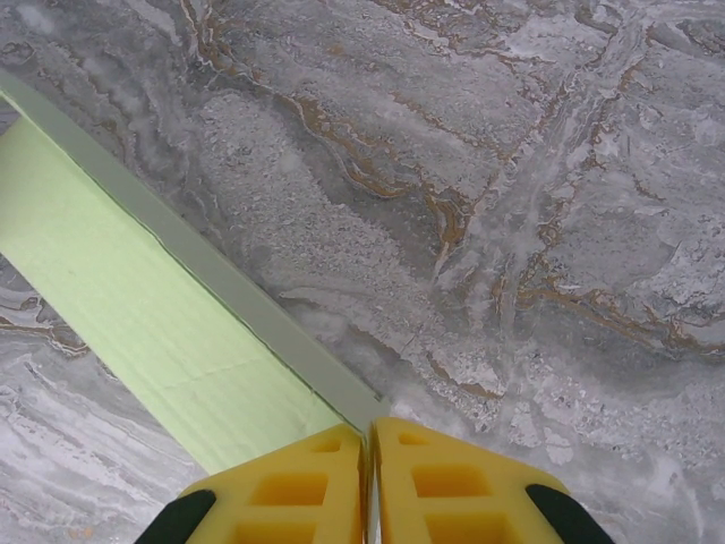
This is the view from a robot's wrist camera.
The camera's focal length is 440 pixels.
Q: Where along the depth axis is the spot at (619, 296), counting from the camera? Use a full sentence.
A: In camera coordinates, the spot at (619, 296) has a depth of 215 mm.
Q: Work out how far the spot at (227, 236) is from the camera's viewpoint. Use a full sentence.
A: The camera depth at the spot at (227, 236) is 238 mm.
Q: Is the separation between the spot at (111, 149) and the camera under 450 mm?
A: Yes.
Q: Find the distance between the spot at (323, 486) and the camera. Use a full sentence.
A: Measured from the camera, the spot at (323, 486) is 71 mm away.
Q: Range to the spot at (235, 26)? Use a full sentence.
A: Seen from the camera, the spot at (235, 26) lies at a depth of 268 mm.
Q: What's the camera's distance to the spot at (258, 126)? Use a full sentence.
A: From the lens, the spot at (258, 126) is about 252 mm away.
